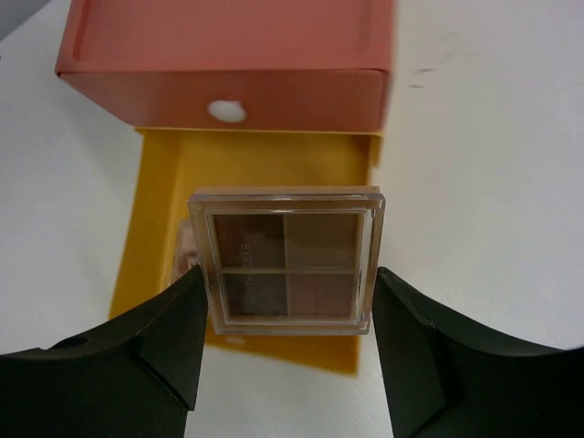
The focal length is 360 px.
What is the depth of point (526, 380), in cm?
4.9
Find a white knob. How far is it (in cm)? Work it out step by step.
Position in the image: (228, 111)
Opposite edges: (208, 111), (245, 111)
Apparent size = 245 - 208 = 37 px
Real size ≈ 2.3 cm
Distance = focal length × real size / apparent size = 360 × 2.3 / 37 = 22.4 cm
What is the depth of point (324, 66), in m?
0.169
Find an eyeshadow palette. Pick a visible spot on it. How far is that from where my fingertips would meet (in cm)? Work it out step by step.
Where the fingertips would meet: at (291, 275), depth ≈ 14.9 cm
Eyeshadow palette: at (288, 255), depth ≈ 13.3 cm
Ahead = object depth - fingertip depth = 13.3 - 14.9 = -1.6 cm
Right of the fingertips ≈ -0.1 cm
Down from the fingertips ≈ -1.0 cm
Straight-line distance = √(ahead² + right² + down²) = √((-1.6)² + (-0.1)² + (-1.0)²) = 1.9 cm
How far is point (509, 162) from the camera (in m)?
0.284
